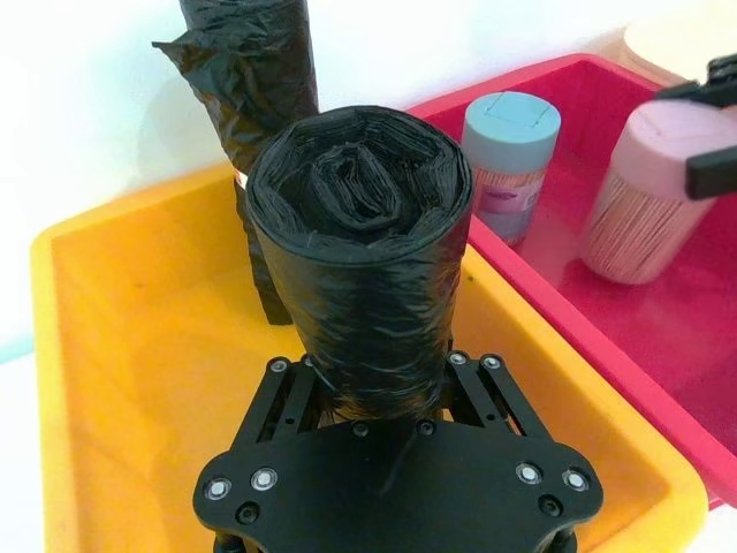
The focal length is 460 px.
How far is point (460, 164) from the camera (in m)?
0.097
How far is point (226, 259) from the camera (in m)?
0.286
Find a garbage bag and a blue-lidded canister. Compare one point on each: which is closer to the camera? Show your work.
Garbage bag: at (359, 192), depth ≈ 10.8 cm
Blue-lidded canister: at (510, 129), depth ≈ 23.5 cm
Depths: 10.8 < 23.5
Closer: garbage bag
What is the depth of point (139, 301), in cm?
27.4
